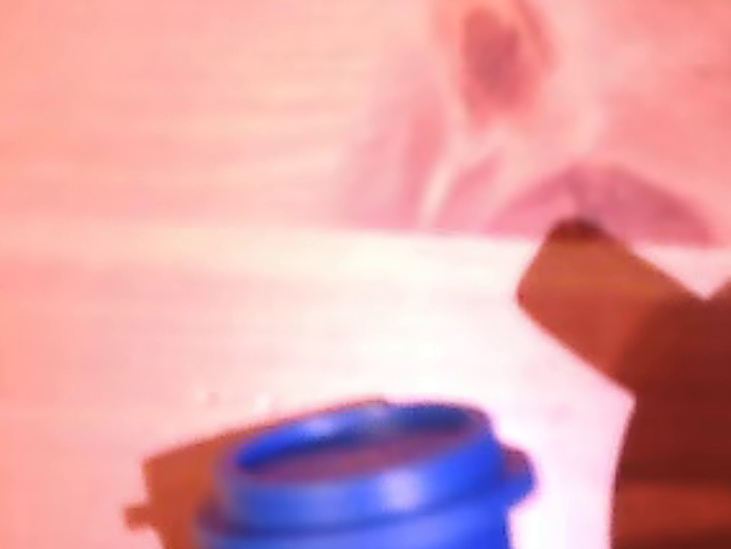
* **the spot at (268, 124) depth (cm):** 14.7
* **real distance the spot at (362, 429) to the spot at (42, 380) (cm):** 3.9
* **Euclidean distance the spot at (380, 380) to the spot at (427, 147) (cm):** 3.1
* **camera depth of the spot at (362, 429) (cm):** 13.2
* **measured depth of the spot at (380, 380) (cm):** 14.5
